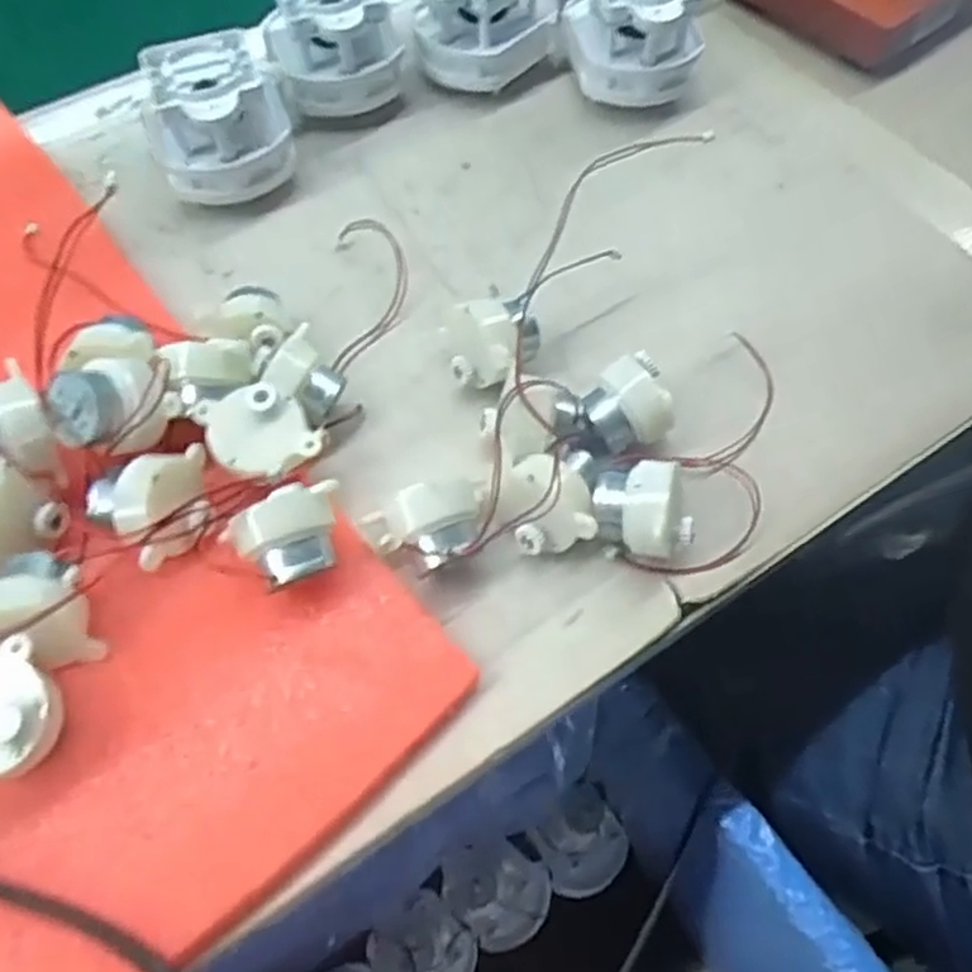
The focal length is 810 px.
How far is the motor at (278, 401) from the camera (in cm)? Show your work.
Edges: (219, 464), (335, 373)
Real size ~ 5.0 cm
Size in pixels = sqrt((335 - 219)**2 + (464 - 373)**2) = 147 px
Depth = focal length * real size / size in pixels = 810 * 5.0 / 147 = 27.6 cm
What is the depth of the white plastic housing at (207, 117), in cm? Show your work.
Edges: (218, 31), (218, 206)
Real size ~ 7.5 cm
Size in pixels = 206 - 31 = 175 px
Depth = focal length * real size / size in pixels = 810 * 7.5 / 175 = 34.7 cm
